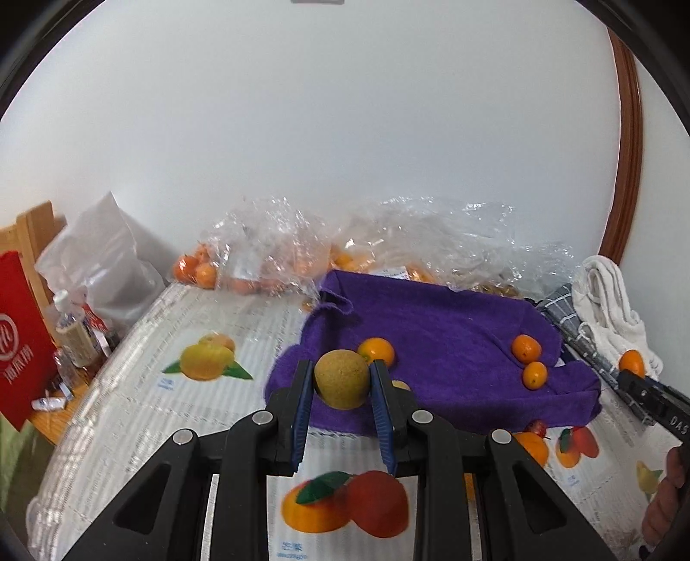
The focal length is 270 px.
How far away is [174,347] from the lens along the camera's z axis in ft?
0.749

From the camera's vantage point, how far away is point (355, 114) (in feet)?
1.107

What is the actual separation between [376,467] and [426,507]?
141 millimetres

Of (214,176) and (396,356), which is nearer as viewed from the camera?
(396,356)

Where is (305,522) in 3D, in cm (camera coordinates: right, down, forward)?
(-2.2, 13.7, 11.9)

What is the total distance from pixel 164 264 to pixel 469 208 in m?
0.571

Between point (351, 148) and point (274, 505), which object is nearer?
point (274, 505)

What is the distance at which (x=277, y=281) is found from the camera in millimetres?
319

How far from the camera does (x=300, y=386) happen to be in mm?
95

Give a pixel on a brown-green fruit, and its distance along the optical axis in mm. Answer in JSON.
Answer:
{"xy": [341, 384], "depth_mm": 107}

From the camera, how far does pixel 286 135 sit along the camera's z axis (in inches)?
13.85

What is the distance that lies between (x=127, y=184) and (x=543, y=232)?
0.861 metres

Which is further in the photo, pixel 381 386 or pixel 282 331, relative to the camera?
pixel 282 331

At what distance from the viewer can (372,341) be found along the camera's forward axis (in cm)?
23.6

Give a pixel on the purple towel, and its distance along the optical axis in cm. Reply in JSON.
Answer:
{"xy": [440, 345], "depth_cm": 28.7}

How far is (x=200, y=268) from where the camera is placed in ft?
1.066

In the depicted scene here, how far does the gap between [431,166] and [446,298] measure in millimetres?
220

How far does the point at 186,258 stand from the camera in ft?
1.081

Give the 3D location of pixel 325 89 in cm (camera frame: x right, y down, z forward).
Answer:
(-2.6, -32.4, 31.4)
